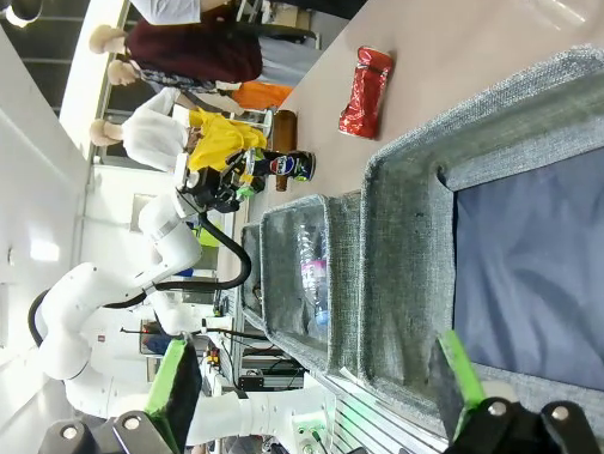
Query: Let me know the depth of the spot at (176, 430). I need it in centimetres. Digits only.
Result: 10.6
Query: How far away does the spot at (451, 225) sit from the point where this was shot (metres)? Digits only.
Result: 0.402
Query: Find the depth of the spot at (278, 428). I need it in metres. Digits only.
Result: 0.964
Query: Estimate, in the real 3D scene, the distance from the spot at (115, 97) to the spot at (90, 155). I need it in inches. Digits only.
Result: 32.8
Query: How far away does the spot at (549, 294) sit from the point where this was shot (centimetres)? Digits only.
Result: 27.8
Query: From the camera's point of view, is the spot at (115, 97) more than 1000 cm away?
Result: Nope
